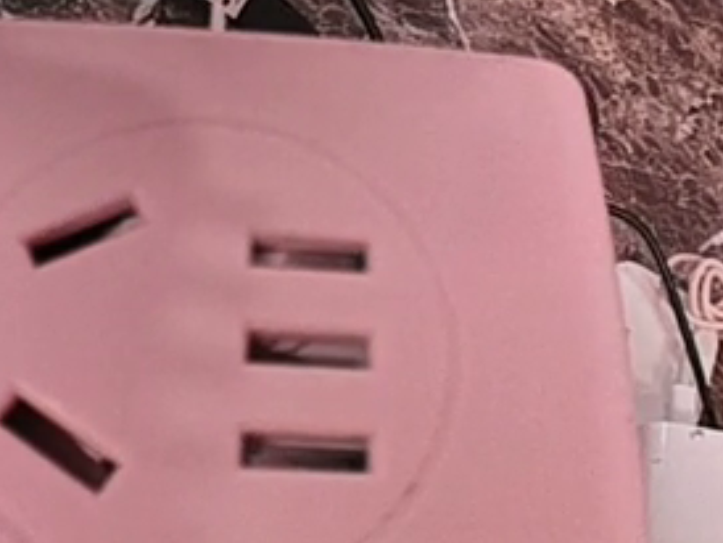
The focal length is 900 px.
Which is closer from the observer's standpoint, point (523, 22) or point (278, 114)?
point (278, 114)

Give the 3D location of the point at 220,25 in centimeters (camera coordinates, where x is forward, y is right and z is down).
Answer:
(26.7, -4.2, -7.5)

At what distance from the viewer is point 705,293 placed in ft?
1.035

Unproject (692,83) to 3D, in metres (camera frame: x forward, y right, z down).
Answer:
(0.388, 0.153, -0.081)

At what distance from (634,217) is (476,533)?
31.7 centimetres

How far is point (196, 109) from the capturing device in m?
0.058

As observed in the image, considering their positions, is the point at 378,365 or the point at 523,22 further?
the point at 523,22

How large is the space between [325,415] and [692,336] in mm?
288

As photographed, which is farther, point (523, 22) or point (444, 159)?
point (523, 22)

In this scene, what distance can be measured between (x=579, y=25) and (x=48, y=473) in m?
0.367

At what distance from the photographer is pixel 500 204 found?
0.196 ft

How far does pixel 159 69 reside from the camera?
0.059 meters

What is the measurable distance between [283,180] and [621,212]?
0.311 meters

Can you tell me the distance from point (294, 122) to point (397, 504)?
0.026 metres

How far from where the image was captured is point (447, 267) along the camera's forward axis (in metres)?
0.057

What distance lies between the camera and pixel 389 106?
0.061m

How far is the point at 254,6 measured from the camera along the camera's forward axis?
10.72 inches

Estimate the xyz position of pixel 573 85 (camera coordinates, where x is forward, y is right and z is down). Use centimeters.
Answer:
(6.7, 1.6, -1.4)

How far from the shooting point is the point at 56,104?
0.057 metres

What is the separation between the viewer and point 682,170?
1.210 feet
